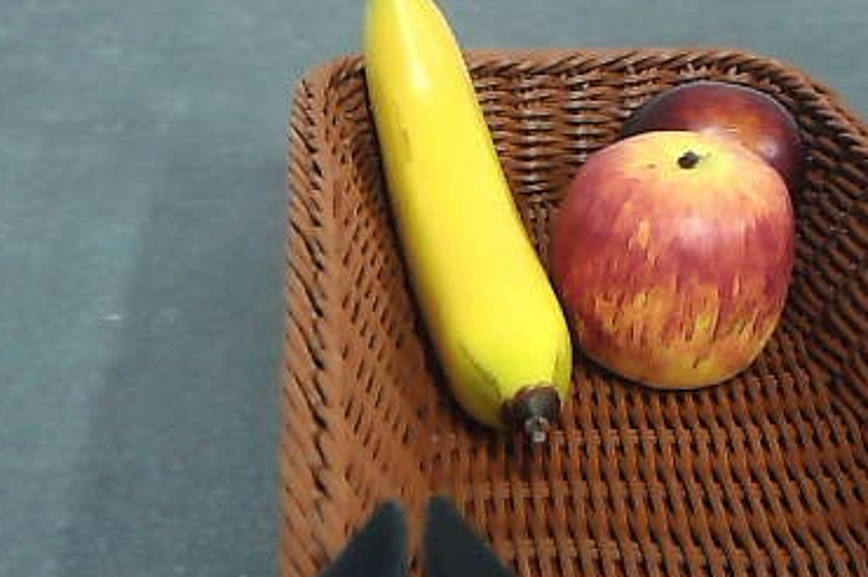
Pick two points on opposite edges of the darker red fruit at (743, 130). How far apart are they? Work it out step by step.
True size ≈ 5.2 cm
Opposite edges: (652, 98), (801, 150)
Apparent size = √((801 - 652)² + (150 - 98)²) = 158 px
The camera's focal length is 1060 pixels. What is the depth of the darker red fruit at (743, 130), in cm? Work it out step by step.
Depth = focal length · true size / apparent size = 1060 · 5.2 / 158 = 34.9 cm
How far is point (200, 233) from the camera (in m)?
0.42
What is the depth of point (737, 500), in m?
0.29
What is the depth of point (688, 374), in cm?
30.9
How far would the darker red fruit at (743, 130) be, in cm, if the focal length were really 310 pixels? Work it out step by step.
Depth = focal length · true size / apparent size = 310 · 5.2 / 158 = 10.2 cm
